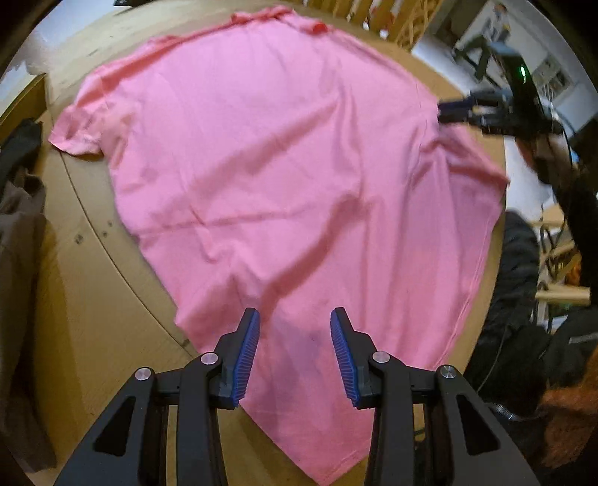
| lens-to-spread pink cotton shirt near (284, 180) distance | 17.8 cm |
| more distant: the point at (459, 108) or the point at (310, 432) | the point at (459, 108) |
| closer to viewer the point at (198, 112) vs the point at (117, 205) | the point at (117, 205) |
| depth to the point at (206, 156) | 17.2 cm |
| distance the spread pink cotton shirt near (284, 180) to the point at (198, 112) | 12.0 cm |
